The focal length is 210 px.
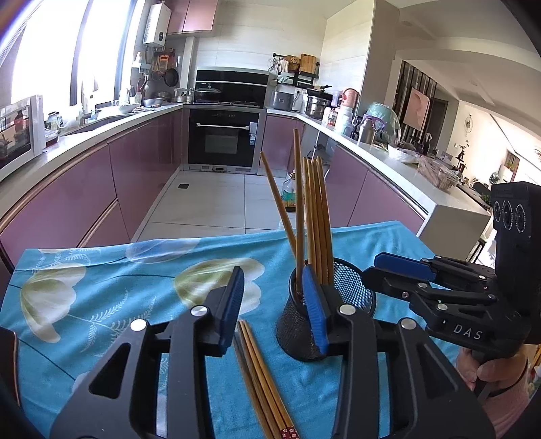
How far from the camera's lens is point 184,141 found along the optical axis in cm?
207.9

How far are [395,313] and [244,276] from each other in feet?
0.815

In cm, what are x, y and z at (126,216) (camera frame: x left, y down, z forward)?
(88.0, -0.9, 103.4)

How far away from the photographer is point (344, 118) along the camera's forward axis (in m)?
1.399

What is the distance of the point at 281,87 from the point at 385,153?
1.974 metres

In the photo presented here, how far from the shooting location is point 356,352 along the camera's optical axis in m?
0.053

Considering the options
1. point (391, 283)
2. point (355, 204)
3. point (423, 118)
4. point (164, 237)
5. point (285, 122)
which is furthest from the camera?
point (423, 118)

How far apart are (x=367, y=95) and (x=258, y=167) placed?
4.780ft

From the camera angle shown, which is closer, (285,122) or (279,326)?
(279,326)

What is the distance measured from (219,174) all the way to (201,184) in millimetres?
327

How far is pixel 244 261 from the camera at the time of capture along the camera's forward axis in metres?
0.318

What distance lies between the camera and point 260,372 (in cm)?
17.9

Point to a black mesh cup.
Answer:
[296,333]

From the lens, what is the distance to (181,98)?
204.3cm

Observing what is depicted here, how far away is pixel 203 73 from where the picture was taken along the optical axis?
2018 millimetres

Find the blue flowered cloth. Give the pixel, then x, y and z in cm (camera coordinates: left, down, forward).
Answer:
(101,287), at (24.4, 9.9, 20.9)

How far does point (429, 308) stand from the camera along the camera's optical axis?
0.090 metres

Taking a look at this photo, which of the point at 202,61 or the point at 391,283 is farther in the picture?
the point at 202,61

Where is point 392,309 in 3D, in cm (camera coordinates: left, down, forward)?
(-19.2, 14.7, 27.1)
